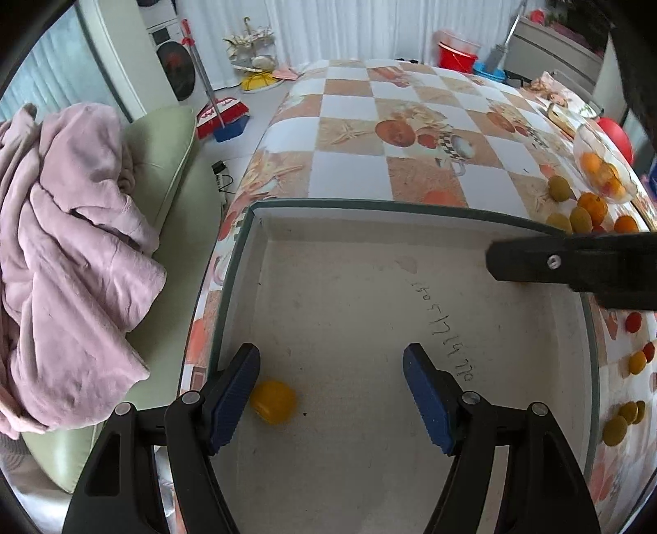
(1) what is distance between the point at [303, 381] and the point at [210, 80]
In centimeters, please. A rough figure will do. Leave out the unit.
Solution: 259
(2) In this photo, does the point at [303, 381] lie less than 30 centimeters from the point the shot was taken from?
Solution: Yes.
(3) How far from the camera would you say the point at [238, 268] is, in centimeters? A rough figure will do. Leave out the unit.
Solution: 12
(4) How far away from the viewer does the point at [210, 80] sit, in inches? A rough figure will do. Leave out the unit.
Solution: 62
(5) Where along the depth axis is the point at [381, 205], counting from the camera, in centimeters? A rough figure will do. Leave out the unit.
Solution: 13
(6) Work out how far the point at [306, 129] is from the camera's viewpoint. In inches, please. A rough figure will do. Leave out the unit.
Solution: 9
